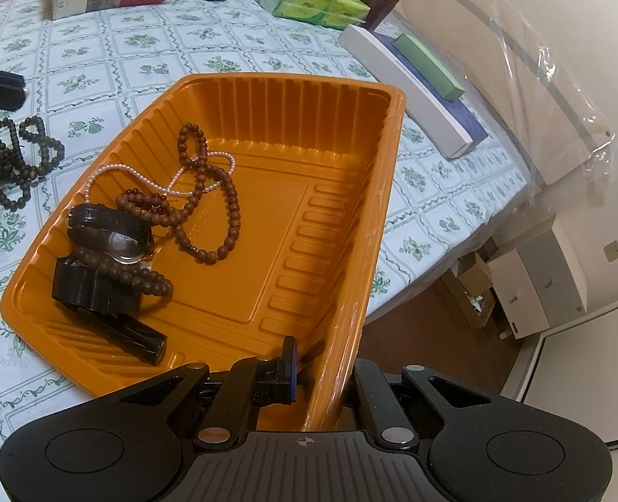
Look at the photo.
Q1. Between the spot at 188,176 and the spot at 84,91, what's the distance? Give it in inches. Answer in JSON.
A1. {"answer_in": 7.1}

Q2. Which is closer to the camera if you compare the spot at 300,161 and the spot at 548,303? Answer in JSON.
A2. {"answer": "spot at 300,161"}

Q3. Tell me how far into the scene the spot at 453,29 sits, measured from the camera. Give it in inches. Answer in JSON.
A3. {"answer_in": 44.1}

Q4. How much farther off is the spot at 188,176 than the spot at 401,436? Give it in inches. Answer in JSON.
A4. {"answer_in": 7.9}

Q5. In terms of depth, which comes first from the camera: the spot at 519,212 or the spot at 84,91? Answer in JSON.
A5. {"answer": "spot at 84,91"}

